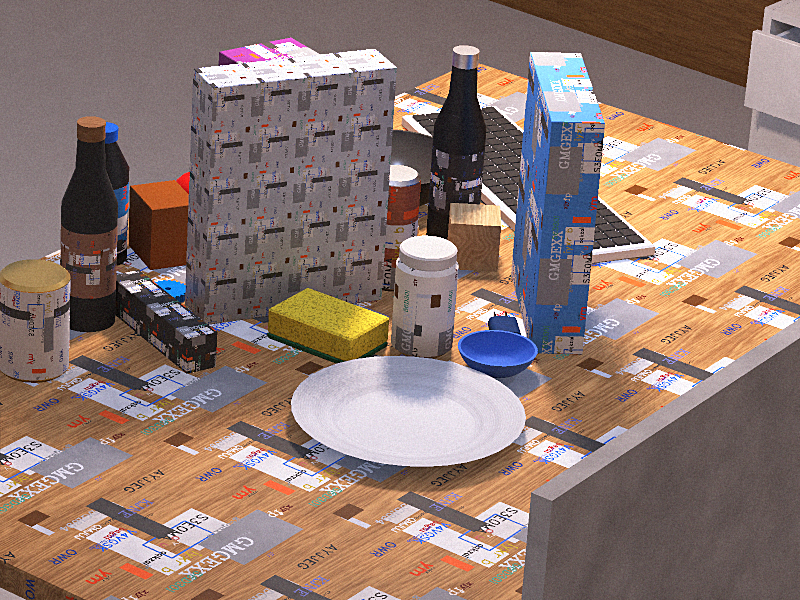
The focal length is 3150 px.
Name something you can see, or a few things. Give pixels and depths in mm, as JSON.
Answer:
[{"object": "box", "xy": [288, 182], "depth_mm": 3364}, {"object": "block", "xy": [159, 224], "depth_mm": 3491}]

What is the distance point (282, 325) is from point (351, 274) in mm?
127

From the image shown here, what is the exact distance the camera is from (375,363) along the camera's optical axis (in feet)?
10.849

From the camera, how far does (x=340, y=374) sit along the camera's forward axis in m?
3.282

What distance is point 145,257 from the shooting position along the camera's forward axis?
3.520 m

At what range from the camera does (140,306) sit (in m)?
3.349

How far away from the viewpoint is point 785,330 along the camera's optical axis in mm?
2790

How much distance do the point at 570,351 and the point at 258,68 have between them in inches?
17.79

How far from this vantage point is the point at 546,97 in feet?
10.912

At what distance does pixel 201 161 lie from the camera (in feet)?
10.942

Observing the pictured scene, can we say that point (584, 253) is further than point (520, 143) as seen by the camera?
No

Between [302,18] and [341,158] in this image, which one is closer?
[341,158]

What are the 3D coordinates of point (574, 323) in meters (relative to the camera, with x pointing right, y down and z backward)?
(0.187, 0.025, -3.372)

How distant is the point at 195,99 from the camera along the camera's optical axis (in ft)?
10.915

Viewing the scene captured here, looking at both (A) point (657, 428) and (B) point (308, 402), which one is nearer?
(A) point (657, 428)

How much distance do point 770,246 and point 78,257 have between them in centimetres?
84.7

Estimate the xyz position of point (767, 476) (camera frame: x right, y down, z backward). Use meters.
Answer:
(0.328, 0.158, -2.813)

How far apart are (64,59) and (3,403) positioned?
315.5cm
